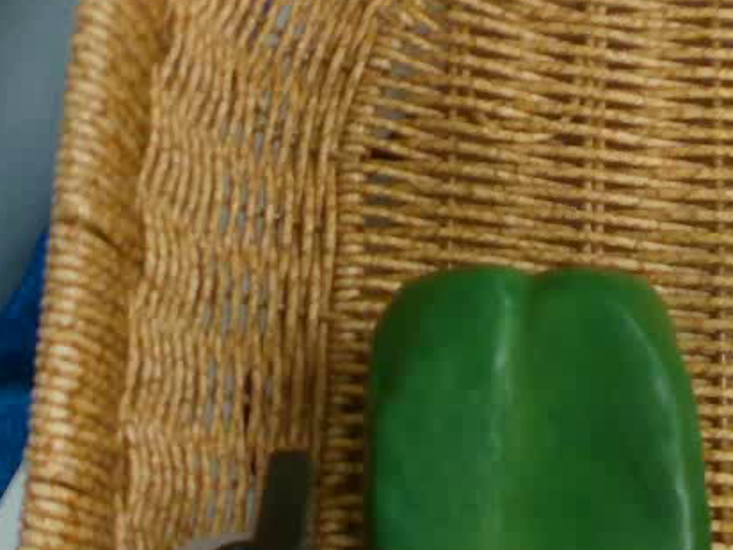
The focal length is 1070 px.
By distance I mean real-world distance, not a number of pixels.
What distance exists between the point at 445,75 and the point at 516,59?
18 millimetres

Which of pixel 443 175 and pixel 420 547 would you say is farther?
pixel 443 175

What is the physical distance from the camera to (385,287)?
253mm

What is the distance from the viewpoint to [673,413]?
0.194 metres

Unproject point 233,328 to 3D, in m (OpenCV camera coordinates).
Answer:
(-0.029, 0.012, 0.238)

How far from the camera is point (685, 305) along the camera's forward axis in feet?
0.818

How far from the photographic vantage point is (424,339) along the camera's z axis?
202 millimetres

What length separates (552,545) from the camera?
187 mm

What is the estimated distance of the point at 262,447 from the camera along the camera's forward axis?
0.236m

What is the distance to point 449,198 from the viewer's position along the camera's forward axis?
25.8 centimetres

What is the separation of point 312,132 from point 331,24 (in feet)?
0.088

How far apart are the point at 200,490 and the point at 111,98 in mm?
83

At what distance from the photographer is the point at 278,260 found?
24.6 centimetres

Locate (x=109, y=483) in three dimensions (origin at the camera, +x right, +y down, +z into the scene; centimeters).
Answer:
(-5.1, 4.1, 21.3)

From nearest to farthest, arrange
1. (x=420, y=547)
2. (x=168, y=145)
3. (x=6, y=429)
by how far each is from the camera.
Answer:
(x=420, y=547) < (x=168, y=145) < (x=6, y=429)

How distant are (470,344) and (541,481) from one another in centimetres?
2.8

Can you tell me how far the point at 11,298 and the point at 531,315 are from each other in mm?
419

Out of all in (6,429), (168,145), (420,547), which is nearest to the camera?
(420,547)

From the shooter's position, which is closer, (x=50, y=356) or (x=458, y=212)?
(x=50, y=356)

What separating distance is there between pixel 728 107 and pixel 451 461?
0.404 feet

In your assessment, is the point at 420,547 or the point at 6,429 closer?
the point at 420,547

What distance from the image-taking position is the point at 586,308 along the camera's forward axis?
0.201 metres

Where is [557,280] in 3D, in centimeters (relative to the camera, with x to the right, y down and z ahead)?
(3.6, 0.1, 20.5)
